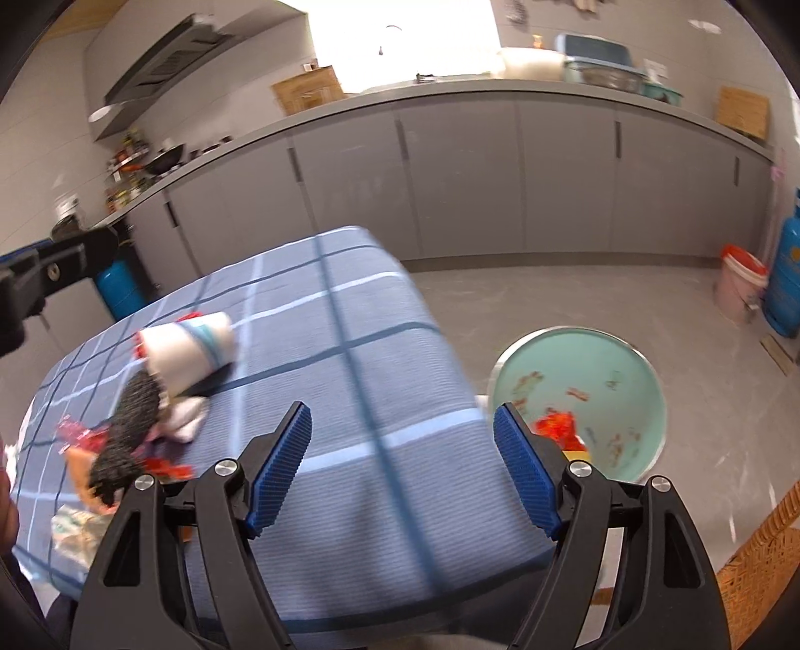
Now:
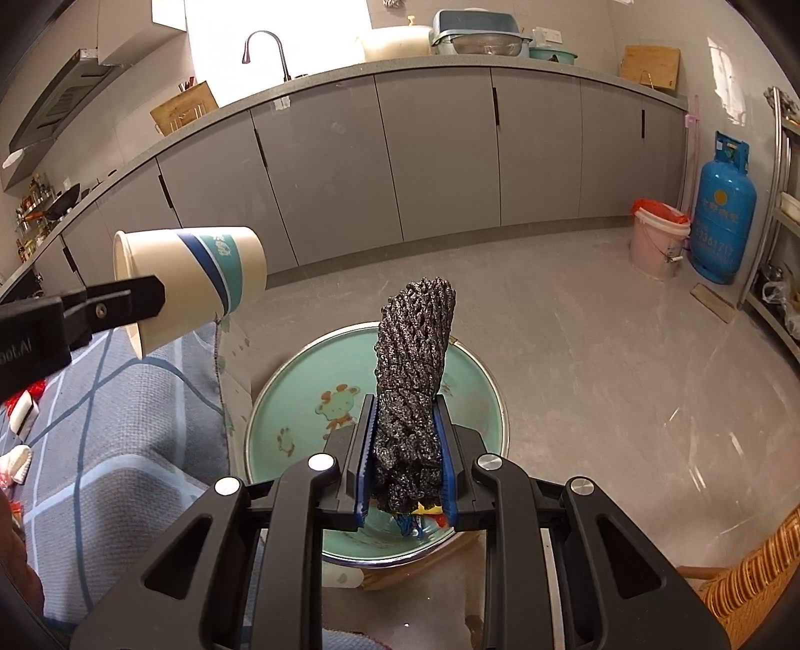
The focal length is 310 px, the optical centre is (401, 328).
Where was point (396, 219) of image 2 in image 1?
[519, 229]
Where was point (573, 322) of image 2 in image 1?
[664, 350]
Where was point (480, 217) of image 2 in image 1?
[592, 240]
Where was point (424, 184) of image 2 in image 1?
[548, 202]
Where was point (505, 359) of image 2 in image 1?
hidden
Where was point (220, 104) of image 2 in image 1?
[347, 90]
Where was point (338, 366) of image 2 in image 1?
[542, 355]
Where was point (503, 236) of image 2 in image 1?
[609, 260]
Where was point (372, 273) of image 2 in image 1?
[490, 277]
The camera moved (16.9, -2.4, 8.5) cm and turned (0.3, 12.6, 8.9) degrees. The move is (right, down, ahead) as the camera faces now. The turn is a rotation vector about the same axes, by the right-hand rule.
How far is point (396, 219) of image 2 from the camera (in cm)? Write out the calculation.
In image 1: (519, 229)
Lens distortion: too large to triangulate
Estimated depth ≈ 111.3 cm
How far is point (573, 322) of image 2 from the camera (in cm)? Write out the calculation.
In image 1: (664, 350)
Lens distortion: too large to triangulate
Estimated depth ≈ 83.3 cm
